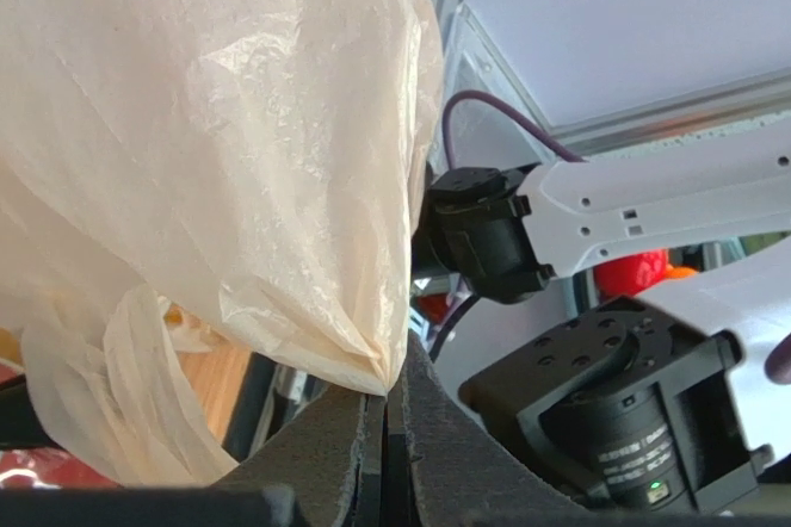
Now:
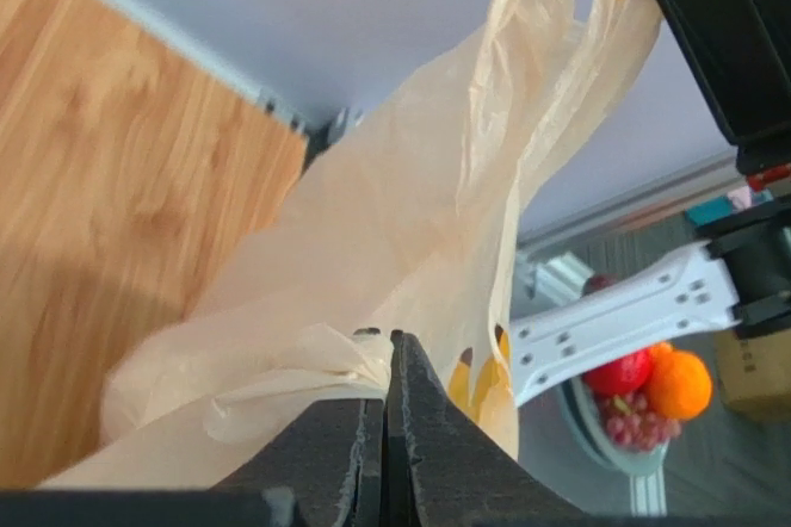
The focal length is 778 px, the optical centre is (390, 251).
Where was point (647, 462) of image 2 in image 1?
hidden
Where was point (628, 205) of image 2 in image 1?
[668, 113]
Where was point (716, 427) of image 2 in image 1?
hidden
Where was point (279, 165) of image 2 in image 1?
out of view
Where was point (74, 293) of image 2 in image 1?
hidden
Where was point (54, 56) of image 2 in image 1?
out of view
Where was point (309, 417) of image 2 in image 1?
on the gripper
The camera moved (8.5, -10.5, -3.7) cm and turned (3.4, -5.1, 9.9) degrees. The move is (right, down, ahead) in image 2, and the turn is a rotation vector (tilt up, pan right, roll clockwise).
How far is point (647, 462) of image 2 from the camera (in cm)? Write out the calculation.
Same point in image 1: hidden, so can't triangulate
Estimated depth ≈ 90.1 cm
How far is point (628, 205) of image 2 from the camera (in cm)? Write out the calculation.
Same point in image 1: (668, 113)
Lens distortion: small
Without the rotation = (668, 113) rotated by (-3.4, 5.1, -9.9) degrees = (720, 103)
Parallax in y = 103 − 205 = -102 px
Pixels from centre = 103 − 251 = -148 px
Depth = (focal length × move down − pixels from centre × move ahead) ÷ parallax = (778 × (-10.5) − (-148) × (-3.7)) ÷ (-102) = (-8169 − 547.6) ÷ (-102) = -8716.6 ÷ (-102) = 85.5 cm
